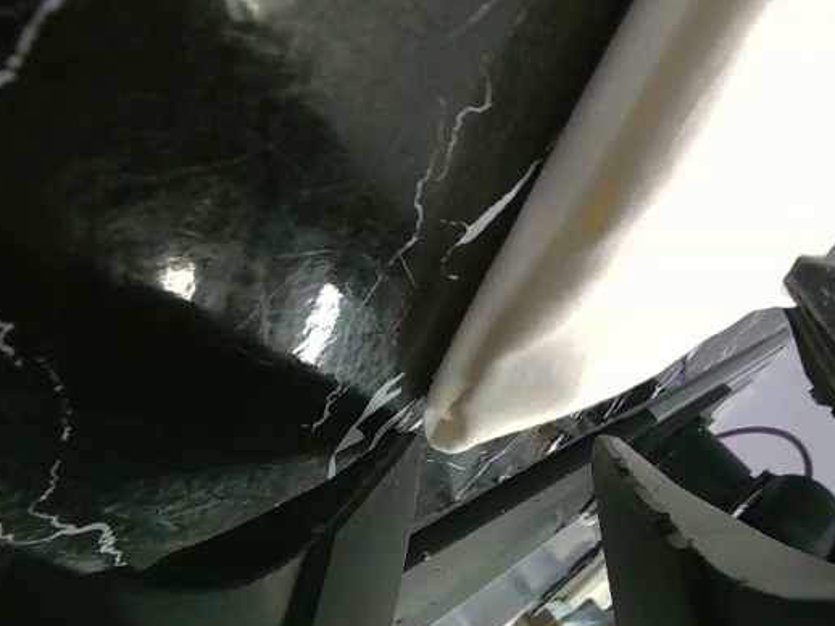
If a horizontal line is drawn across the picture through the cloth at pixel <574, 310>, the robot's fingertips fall below it.
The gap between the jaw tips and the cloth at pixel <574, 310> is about 5 centimetres.
